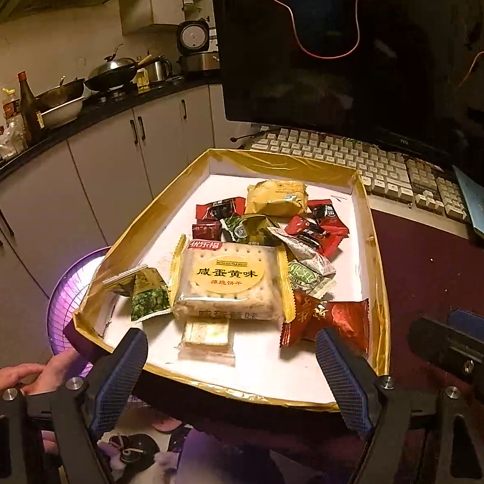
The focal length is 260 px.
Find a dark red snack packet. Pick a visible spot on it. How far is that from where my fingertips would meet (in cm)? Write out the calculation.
Where the fingertips would meet: at (232, 328), depth ≈ 13.1 cm
Dark red snack packet: at (221, 210), depth ≈ 29.1 cm
Ahead = object depth - fingertip depth = 29.1 - 13.1 = 16.0 cm
Right of the fingertips ≈ -1.2 cm
Down from the fingertips ≈ -9.5 cm
Total distance = √(ahead² + right² + down²) = √(16.0² + (-1.2)² + (-9.5)²) = 18.6 cm
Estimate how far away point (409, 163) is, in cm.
36.0
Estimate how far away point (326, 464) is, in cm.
12.6
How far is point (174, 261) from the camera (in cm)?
21.5
